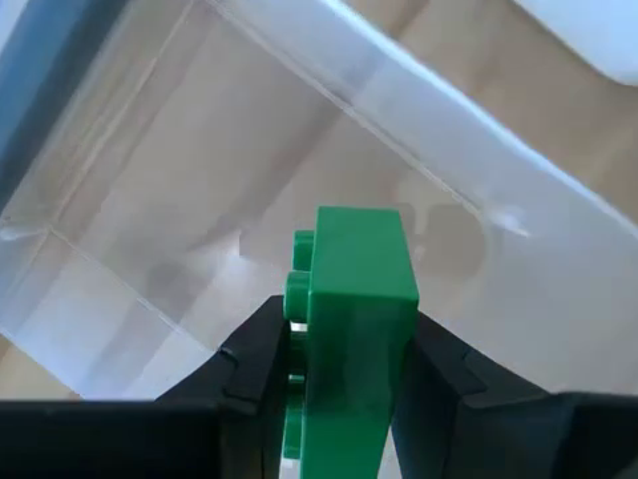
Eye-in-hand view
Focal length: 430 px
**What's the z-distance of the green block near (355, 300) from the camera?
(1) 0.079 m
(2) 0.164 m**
1

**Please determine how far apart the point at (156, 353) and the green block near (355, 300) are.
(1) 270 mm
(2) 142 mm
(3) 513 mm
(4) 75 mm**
2

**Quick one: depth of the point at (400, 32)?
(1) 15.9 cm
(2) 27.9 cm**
1

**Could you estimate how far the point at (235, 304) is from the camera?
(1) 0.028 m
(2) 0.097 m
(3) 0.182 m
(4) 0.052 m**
3

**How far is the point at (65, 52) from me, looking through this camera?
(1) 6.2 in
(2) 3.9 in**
1

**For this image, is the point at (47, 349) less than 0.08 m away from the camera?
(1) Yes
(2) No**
2

